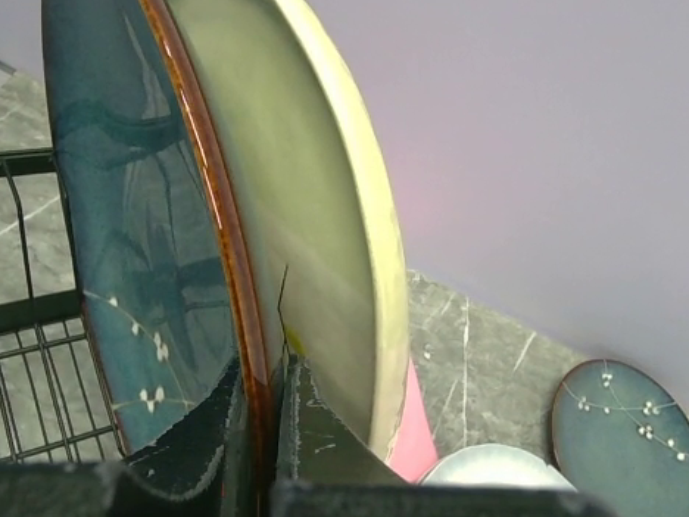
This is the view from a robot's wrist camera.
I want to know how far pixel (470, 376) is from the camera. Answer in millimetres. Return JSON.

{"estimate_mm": 613}

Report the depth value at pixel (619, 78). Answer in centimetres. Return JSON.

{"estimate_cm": 44.0}

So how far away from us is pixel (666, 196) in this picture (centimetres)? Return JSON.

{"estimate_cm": 50.5}

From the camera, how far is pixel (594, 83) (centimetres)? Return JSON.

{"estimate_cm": 44.6}

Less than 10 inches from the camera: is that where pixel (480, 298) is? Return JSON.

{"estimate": false}

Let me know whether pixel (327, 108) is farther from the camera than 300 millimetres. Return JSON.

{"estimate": false}

